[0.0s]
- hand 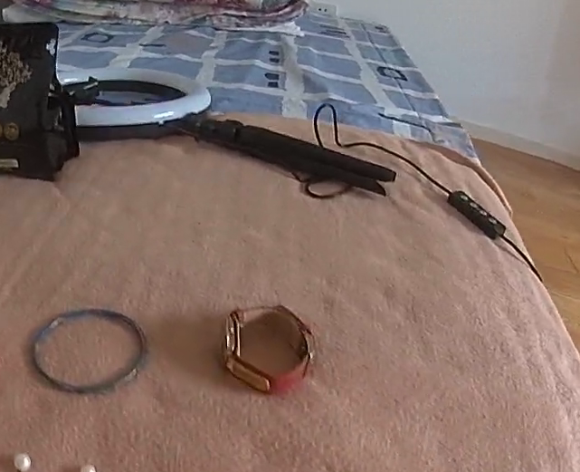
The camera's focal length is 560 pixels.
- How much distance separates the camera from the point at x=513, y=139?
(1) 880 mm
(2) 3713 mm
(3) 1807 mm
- (3) 1807 mm
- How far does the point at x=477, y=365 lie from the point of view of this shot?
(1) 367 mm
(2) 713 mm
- (1) 367 mm
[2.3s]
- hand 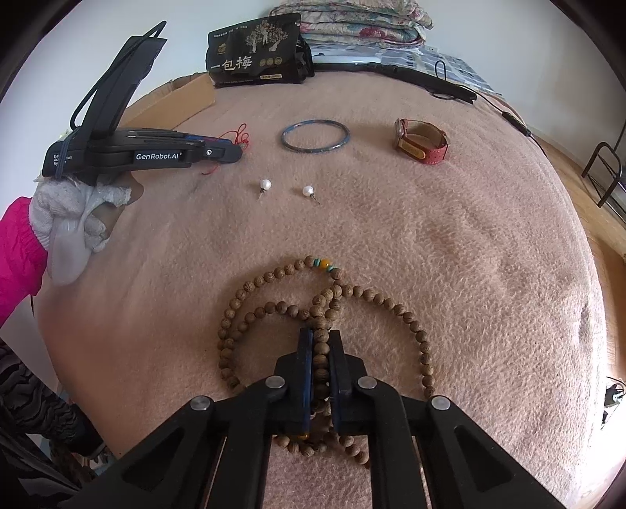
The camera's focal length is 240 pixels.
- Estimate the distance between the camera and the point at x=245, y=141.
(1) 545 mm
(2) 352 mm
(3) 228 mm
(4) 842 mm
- (3) 228 mm
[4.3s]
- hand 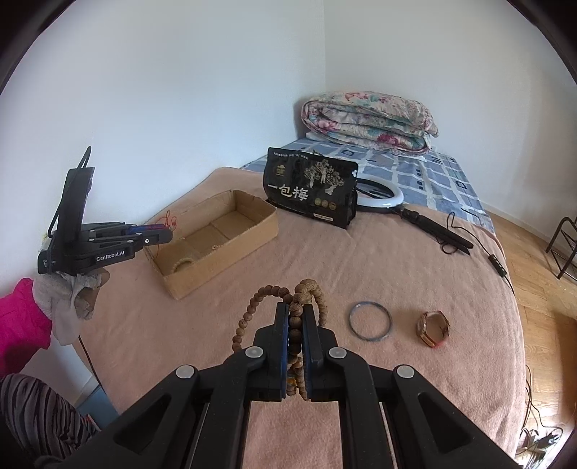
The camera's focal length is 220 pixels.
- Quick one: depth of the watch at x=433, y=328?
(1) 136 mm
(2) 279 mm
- (2) 279 mm
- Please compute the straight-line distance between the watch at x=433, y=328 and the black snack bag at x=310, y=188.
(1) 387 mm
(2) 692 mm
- (1) 387 mm
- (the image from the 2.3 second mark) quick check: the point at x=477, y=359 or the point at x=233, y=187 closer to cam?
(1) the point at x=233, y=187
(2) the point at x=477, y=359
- (2) the point at x=477, y=359
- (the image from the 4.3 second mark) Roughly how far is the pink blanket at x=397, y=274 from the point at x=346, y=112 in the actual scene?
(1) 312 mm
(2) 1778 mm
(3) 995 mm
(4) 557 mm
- (3) 995 mm
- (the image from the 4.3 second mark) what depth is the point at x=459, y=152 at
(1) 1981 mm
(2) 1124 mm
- (2) 1124 mm
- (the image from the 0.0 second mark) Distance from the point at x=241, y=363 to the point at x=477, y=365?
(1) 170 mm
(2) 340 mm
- (1) 170 mm
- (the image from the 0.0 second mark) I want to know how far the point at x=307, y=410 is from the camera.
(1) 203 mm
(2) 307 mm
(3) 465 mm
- (2) 307 mm
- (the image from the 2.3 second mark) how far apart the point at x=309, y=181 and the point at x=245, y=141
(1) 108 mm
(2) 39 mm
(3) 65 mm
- (1) 108 mm
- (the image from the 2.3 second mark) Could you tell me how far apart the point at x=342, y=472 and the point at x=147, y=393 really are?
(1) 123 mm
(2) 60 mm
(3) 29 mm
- (1) 123 mm
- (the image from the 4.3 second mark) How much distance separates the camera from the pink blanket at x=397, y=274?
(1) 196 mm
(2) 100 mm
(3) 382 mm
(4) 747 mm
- (3) 382 mm
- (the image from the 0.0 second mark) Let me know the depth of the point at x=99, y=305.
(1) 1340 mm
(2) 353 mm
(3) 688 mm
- (2) 353 mm
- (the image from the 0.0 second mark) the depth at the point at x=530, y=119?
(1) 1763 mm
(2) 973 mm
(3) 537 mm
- (1) 1763 mm
